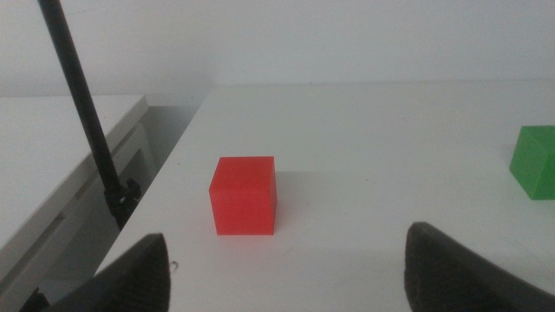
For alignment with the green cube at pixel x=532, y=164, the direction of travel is right.
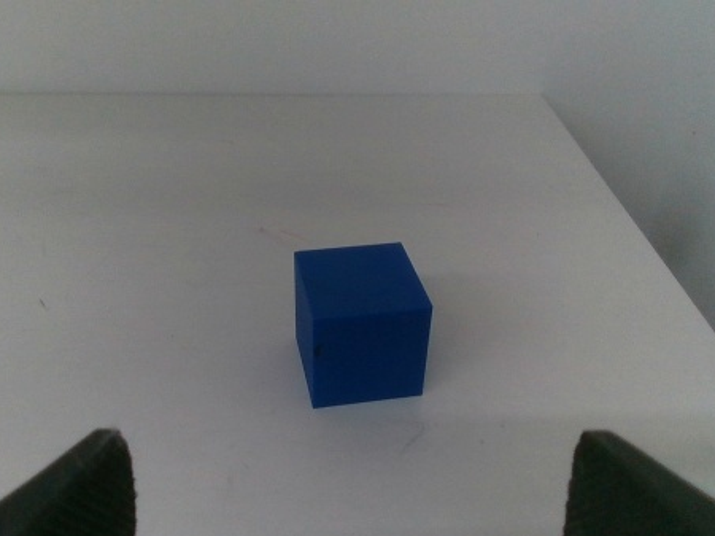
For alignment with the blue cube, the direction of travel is right.
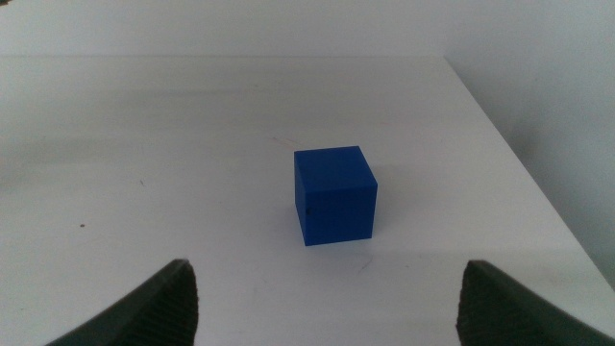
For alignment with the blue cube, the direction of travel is right.
